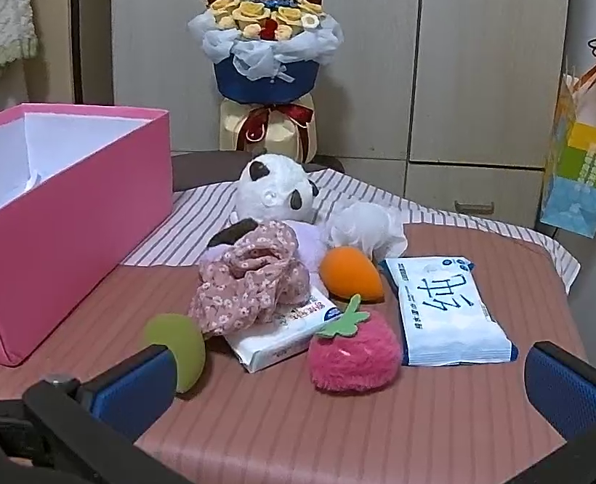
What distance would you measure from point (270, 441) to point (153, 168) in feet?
1.03

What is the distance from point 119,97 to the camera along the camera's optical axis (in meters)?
1.22

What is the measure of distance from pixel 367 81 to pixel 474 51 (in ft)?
0.83

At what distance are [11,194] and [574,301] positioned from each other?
1.00 meters

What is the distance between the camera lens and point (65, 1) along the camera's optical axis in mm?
1229

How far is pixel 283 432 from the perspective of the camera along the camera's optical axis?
1.001 ft

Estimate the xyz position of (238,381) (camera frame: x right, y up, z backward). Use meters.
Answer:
(-0.039, -0.090, -0.344)

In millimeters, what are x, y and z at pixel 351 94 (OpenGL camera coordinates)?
(117, 330, -1185)

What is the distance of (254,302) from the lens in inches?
13.25

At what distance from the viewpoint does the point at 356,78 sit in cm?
116.7

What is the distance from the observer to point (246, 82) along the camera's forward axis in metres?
0.94

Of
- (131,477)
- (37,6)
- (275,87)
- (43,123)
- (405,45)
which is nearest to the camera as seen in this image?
(131,477)

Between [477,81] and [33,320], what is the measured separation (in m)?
1.07

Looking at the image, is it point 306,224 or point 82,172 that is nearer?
point 82,172

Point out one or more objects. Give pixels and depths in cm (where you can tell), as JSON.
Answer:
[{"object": "pink strawberry plush", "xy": [353, 353], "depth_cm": 32.6}, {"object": "open pink box", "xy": [51, 215], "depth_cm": 36.2}, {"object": "green toy", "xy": [179, 346]}, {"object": "floral scrunchie", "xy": [251, 277], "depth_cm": 34.8}, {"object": "pink striped tablecloth", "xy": [371, 433], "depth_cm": 30.6}, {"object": "panda plush", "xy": [277, 190], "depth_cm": 49.4}]

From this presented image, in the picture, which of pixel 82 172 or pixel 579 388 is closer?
pixel 579 388

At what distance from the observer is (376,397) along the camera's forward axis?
33.3 cm

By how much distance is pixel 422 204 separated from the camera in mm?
1287
